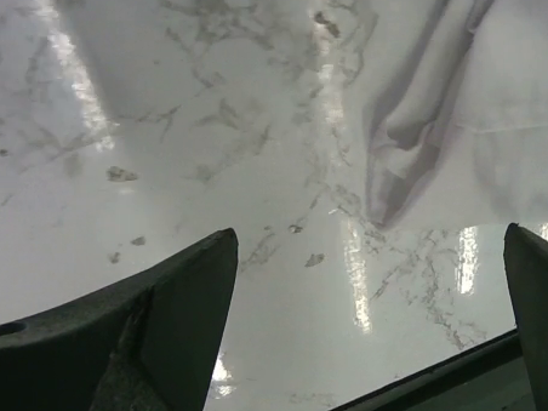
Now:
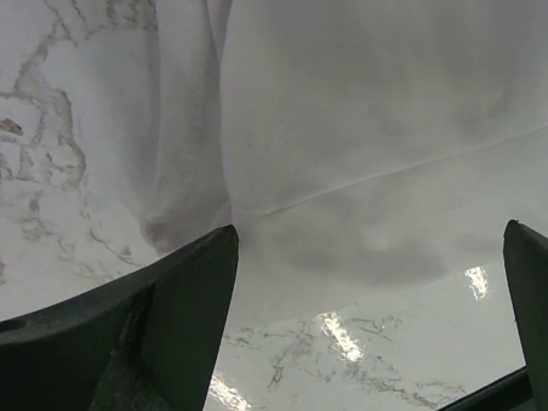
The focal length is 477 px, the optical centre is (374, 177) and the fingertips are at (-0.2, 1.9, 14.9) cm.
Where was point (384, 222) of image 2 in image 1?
[508, 167]
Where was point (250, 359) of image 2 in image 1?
[371, 270]
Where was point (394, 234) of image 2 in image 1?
[508, 177]
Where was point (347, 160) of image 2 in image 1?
[506, 112]
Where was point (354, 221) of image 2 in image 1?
[495, 158]
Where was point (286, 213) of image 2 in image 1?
[477, 138]
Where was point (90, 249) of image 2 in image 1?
[326, 140]
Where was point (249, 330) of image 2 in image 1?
[384, 241]
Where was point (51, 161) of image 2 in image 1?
[342, 63]
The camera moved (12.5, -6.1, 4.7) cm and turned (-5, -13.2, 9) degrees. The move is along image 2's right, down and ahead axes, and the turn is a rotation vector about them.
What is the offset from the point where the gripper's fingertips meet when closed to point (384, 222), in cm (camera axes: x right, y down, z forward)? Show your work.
Same point in image 1: (508, 167)
Lens distortion: small
Corrected for the turn = (508, 167) rotated by (5, 13.2, -9) degrees = (631, 90)
Shift in x = 631 - 384 = 247 px
Pixels from centre = 631 - 374 = 257 px
Depth = (focal length * move right - pixels from centre * move ahead) / shift = (477 * 12.5 - 257 * 4.7) / 247 = (5962.5 - 1207.9) / 247 = 4754.6 / 247 = 19.2 cm
Right of the camera = (x - centre x) * depth / focal length = (384 - 374) * 19.2 / 477 = 0.4 cm
Down from the camera = (y - centre y) * depth / focal length = (222 - 177) * 19.2 / 477 = 1.8 cm
From the fingertips = (right, down, depth) - fingertips = (0.4, 1.8, 19.2) - (-0.2, 1.9, 14.9) = (0.6, -0.1, 4.3) cm
Between the fingers? no
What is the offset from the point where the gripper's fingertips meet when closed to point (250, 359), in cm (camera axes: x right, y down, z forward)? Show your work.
Same point in image 1: (371, 270)
Lens distortion: small
Corrected for the turn = (371, 270) rotated by (5, 13.2, -9) degrees = (493, 220)
Shift in x = 493 - 250 = 243 px
Pixels from centre = 493 - 374 = 119 px
Depth = (focal length * move right - pixels from centre * move ahead) / shift = (477 * 12.5 - 119 * 4.7) / 243 = (5962.5 - 559.3) / 243 = 5403.2 / 243 = 22.2 cm
Right of the camera = (x - centre x) * depth / focal length = (250 - 374) * 22.2 / 477 = -5.8 cm
Down from the camera = (y - centre y) * depth / focal length = (359 - 177) * 22.2 / 477 = 8.5 cm
From the fingertips = (right, down, depth) - fingertips = (-5.8, 8.5, 22.2) - (-0.2, 1.9, 14.9) = (-5.6, 6.6, 7.3) cm
Between the fingers? no
